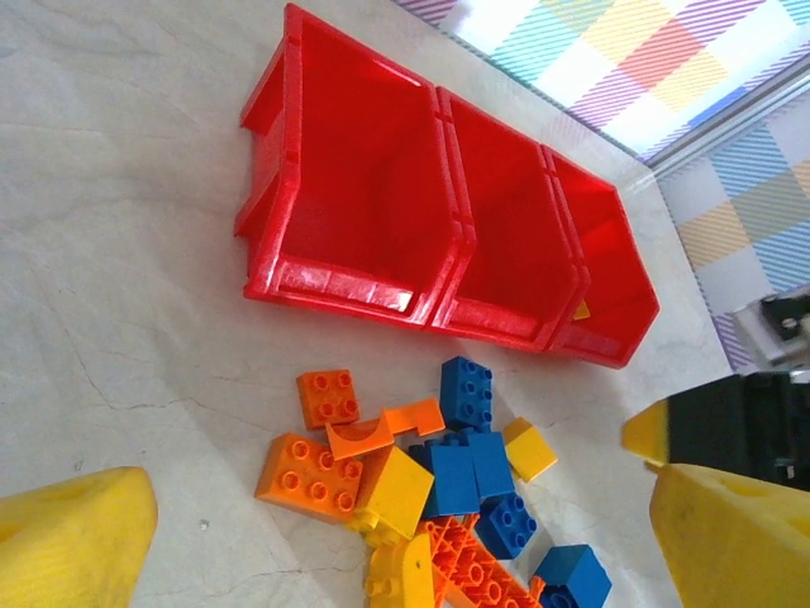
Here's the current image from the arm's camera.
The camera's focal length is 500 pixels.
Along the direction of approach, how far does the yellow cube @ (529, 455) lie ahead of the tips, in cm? 20.4 centimetres
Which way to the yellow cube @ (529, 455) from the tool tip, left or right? right
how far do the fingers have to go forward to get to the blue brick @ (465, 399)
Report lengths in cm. 20.9 centimetres
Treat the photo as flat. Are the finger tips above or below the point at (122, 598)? above
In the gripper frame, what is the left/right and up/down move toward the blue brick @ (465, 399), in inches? right by 1.8 inches and down by 5.3 inches
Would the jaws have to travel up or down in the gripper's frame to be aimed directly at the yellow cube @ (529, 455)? down
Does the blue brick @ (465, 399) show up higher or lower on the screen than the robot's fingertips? higher
